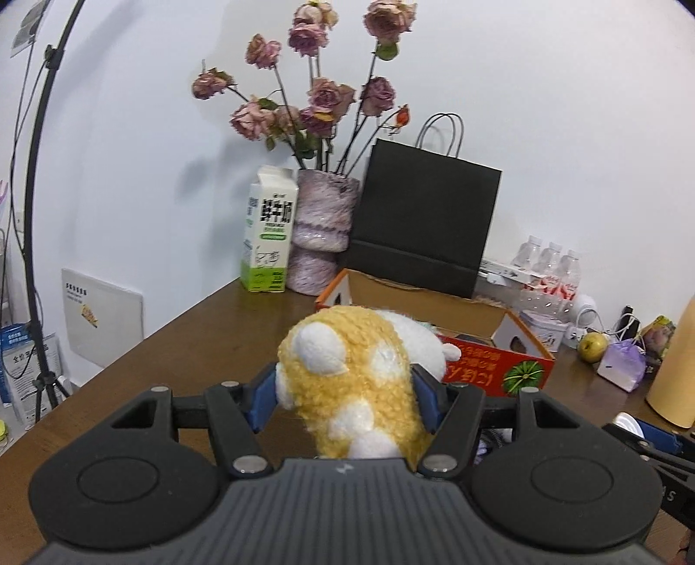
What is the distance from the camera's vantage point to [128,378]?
0.268 m

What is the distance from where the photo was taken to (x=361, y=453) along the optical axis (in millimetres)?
99

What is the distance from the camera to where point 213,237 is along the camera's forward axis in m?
0.743

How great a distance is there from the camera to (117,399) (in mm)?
235

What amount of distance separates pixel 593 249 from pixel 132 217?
4.077 ft

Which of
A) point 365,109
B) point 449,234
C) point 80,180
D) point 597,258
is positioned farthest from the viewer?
point 80,180

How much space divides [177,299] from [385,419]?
83.7 cm

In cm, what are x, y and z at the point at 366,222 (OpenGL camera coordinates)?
(3.9, 12.6, -59.5)

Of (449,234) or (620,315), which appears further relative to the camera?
(620,315)

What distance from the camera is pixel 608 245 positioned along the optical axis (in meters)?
0.644

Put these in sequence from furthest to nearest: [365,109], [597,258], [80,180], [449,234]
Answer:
[80,180], [597,258], [449,234], [365,109]

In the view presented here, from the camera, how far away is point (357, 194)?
60.1 cm

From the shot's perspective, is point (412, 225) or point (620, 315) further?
point (620, 315)

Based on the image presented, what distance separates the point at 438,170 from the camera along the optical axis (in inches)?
21.97

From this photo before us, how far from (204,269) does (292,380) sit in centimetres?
73.5

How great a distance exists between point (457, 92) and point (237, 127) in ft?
1.595

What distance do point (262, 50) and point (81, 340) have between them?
3.619 feet

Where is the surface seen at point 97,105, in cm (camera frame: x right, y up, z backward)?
(-78.1, 57.9, -66.4)

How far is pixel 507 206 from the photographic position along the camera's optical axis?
0.659 meters

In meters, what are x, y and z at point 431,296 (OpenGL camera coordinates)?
(0.160, -0.012, -0.587)

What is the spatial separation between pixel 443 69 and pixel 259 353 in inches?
27.48

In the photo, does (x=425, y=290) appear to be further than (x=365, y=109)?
Yes

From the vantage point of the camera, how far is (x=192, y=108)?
0.661 metres
